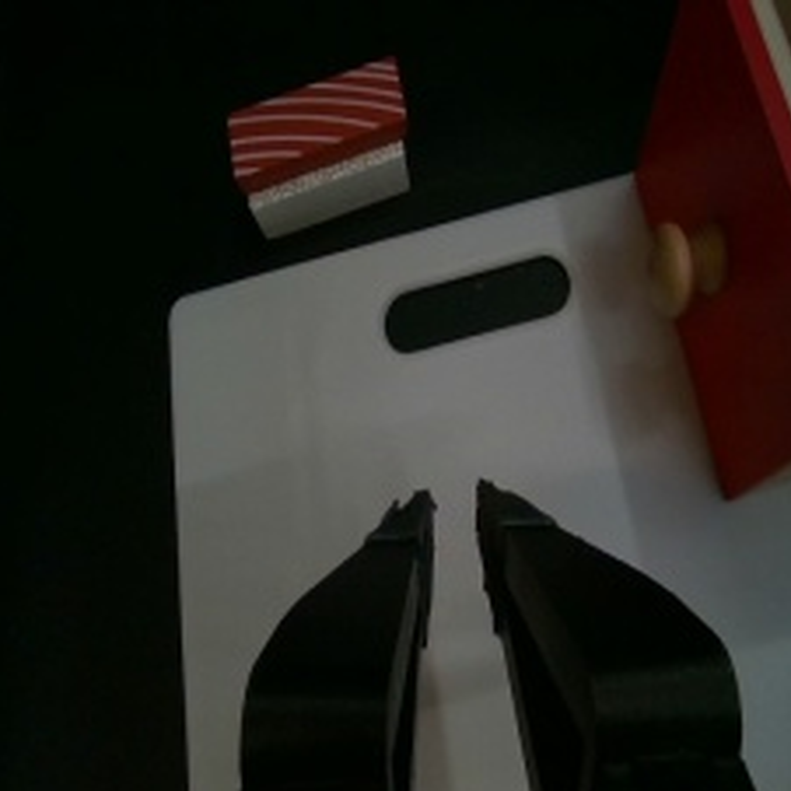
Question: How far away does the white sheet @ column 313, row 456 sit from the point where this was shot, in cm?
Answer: Approximately 23 cm.

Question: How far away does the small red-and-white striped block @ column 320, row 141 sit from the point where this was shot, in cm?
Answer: Approximately 23 cm.

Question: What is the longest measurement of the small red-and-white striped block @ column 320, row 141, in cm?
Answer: Approximately 7 cm.

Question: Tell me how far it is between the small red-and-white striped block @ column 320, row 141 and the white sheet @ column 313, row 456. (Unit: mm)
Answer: Approximately 100 mm.

